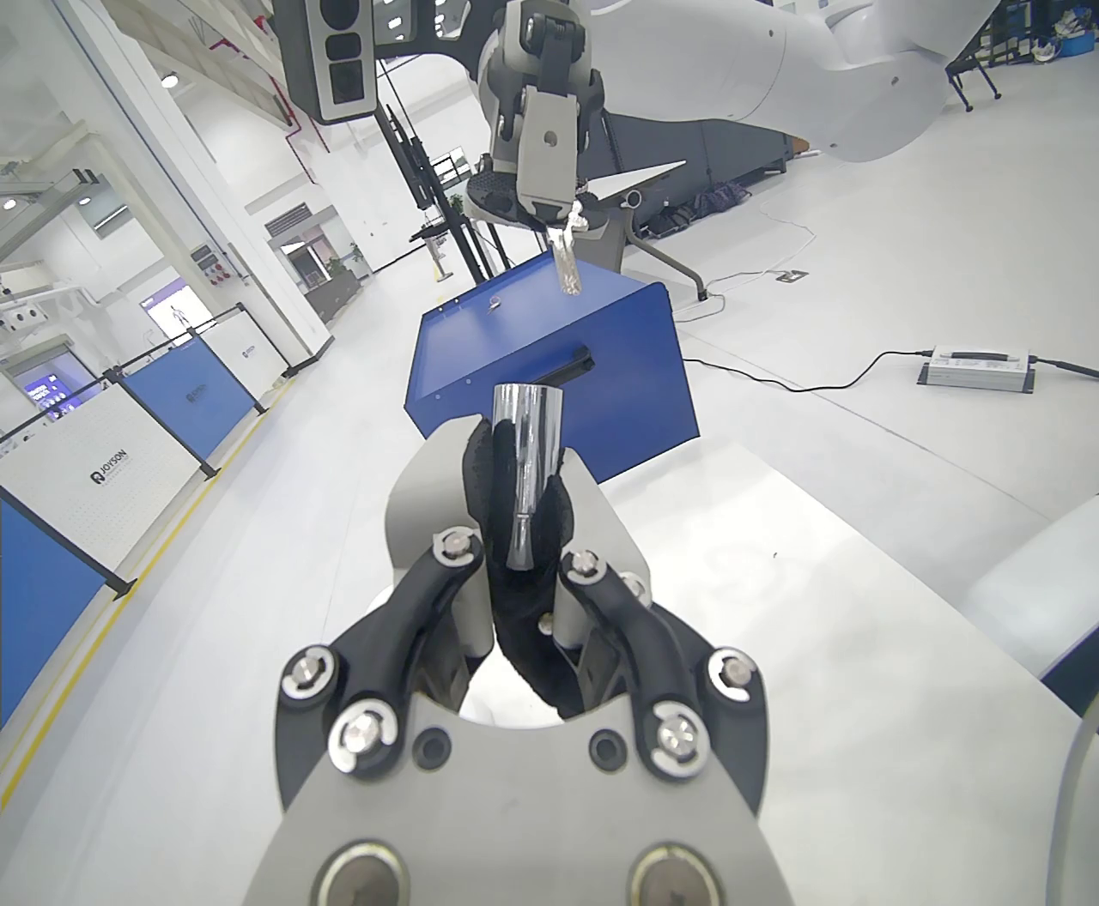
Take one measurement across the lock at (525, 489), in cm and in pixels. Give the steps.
Actual size ≈ 5.0 cm
Edges: (523, 570), (528, 384)
Apparent size = √((528 − 523)² + (570 − 384)²) = 186 px
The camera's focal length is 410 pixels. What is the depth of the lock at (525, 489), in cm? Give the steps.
Distance from the camera = focal length × actual size / apparent size = 410 × 5.0 / 186 = 11.0 cm
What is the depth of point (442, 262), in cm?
635.2
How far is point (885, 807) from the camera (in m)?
0.245
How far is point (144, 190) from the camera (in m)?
3.847
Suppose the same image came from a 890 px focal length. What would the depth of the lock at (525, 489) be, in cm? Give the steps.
Distance from the camera = focal length × actual size / apparent size = 890 × 5.0 / 186 = 23.9 cm
